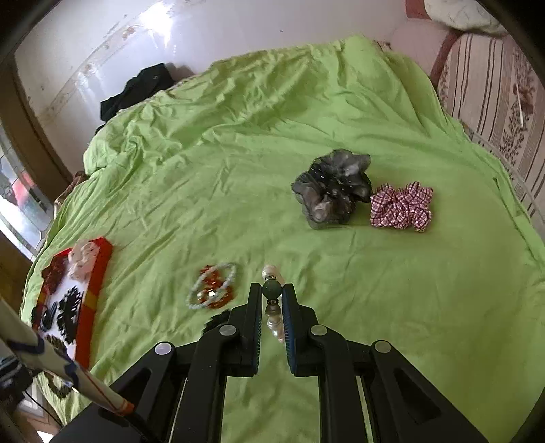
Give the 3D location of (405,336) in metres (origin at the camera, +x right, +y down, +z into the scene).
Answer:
(0.126, 0.094, 0.147)

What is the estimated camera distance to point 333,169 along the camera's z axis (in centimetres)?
23.4

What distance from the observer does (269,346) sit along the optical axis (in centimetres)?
17.9

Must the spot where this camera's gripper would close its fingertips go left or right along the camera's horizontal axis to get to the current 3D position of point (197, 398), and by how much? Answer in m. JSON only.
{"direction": "left", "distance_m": 0.022}

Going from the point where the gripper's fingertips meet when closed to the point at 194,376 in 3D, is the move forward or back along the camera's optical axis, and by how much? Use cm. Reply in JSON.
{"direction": "back", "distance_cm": 7.5}

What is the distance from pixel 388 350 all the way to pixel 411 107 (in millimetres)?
437

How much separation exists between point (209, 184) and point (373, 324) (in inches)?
12.97

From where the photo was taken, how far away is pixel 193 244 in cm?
27.9

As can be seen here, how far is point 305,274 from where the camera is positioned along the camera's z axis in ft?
0.71

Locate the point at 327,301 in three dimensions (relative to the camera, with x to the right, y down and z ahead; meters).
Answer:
(0.057, 0.065, 0.192)

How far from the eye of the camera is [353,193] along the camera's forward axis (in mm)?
224

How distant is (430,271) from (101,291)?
0.47 metres

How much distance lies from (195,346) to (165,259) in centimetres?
23.0

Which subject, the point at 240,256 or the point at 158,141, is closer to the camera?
the point at 240,256

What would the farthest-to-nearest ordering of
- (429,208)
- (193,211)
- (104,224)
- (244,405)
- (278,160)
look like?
(104,224) → (278,160) → (193,211) → (429,208) → (244,405)

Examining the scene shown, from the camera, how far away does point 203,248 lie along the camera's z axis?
0.27m

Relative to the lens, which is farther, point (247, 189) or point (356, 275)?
point (247, 189)

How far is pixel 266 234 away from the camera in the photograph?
0.26 m

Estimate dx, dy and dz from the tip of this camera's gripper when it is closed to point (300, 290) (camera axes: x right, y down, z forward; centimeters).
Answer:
(3.1, 2.0, 7.8)

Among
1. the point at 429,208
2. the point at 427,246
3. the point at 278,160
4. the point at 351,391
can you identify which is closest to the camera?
the point at 351,391

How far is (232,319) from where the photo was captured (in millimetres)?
93

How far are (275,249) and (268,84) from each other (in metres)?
0.37

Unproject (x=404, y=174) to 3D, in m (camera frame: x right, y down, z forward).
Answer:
(0.201, -0.090, 0.254)

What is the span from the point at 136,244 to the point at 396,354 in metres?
0.38

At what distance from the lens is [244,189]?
1.075ft

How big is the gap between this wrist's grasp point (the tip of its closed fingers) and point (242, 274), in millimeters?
113

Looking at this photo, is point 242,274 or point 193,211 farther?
point 193,211
